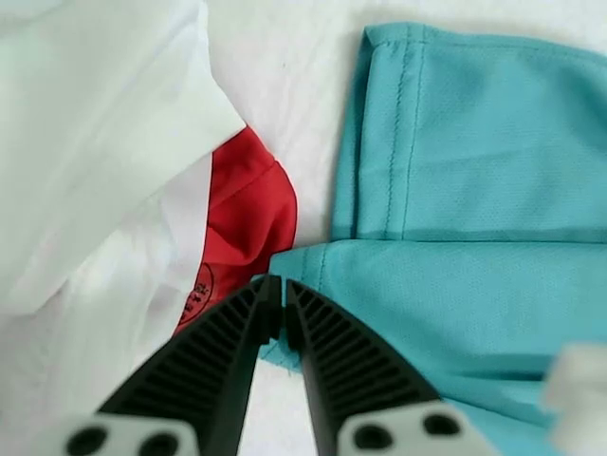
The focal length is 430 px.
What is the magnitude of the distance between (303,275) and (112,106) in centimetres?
8.9

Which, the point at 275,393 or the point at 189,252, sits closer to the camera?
the point at 189,252

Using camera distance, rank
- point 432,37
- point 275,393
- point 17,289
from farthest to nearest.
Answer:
point 275,393
point 432,37
point 17,289

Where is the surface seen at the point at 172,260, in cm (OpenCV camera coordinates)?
(-4.4, 1.1, 14.6)

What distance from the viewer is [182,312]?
153mm

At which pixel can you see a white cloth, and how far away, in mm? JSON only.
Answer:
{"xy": [96, 123], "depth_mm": 123}

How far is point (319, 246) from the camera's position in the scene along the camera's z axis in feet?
0.554

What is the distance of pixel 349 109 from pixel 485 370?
0.394 ft

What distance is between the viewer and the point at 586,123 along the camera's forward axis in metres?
0.170

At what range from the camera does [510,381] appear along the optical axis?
17.9 centimetres

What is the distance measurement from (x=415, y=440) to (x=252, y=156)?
0.109 metres

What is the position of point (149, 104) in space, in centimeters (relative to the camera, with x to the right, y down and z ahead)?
(-4.7, -3.8, 13.1)

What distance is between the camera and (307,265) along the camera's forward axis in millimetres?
168

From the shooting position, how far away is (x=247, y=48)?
16.1 centimetres

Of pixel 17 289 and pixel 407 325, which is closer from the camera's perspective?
pixel 17 289

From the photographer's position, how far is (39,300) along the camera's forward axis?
130 mm

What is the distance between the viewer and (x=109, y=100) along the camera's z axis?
0.125 meters

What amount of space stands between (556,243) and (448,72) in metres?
0.083
